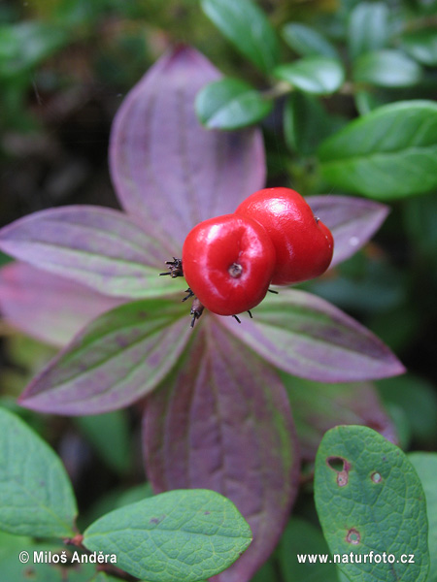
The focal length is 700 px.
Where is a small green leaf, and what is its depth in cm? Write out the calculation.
Pixel: (230, 105)
Edges: (195, 104), (272, 105)
Size in the image = sqrt((272 - 195)**2 + (105 - 104)**2) = 77 px
True size ~ 1.0 cm
Depth = focal length * true size / size in the image = 700 * 1.0 / 77 = 9.1 cm
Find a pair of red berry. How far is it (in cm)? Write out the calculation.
Pixel: (253, 252)
Edges: (189, 283), (318, 219)
Size in the image = sqrt((318 - 189)**2 + (283 - 219)**2) = 144 px
True size ~ 1.3 cm
Depth = focal length * true size / size in the image = 700 * 1.3 / 144 = 6.3 cm
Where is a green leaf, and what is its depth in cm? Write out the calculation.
Pixel: (112, 359)
Edges: (28, 407), (187, 314)
Size in the image = sqrt((187 - 28)**2 + (407 - 314)**2) = 184 px
True size ~ 2.3 cm
Depth = focal length * true size / size in the image = 700 * 2.3 / 184 = 8.7 cm
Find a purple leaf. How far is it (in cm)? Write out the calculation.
Pixel: (180, 151)
Edges: (162, 56), (178, 252)
Size in the image = sqrt((178 - 162)**2 + (252 - 56)**2) = 197 px
True size ~ 2.7 cm
Depth = focal length * true size / size in the image = 700 * 2.7 / 197 = 9.6 cm
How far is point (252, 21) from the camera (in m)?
0.100
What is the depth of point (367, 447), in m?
0.072
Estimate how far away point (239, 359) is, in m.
0.090
